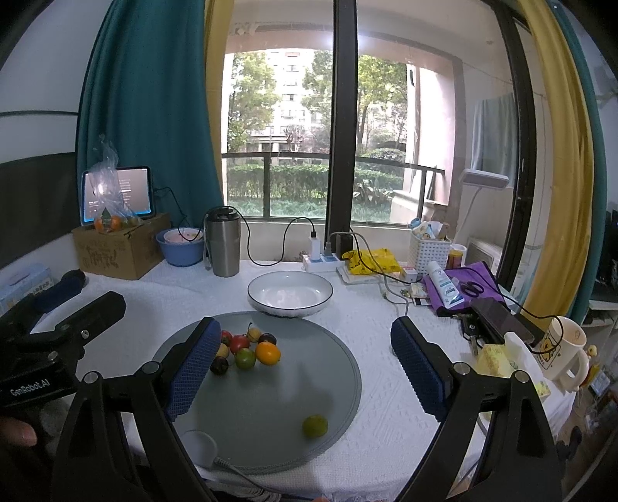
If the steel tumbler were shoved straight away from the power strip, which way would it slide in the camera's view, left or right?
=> left
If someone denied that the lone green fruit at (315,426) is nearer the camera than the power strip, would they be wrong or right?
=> wrong
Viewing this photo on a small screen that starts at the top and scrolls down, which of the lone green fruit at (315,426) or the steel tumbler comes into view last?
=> the lone green fruit
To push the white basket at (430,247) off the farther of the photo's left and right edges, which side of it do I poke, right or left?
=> right
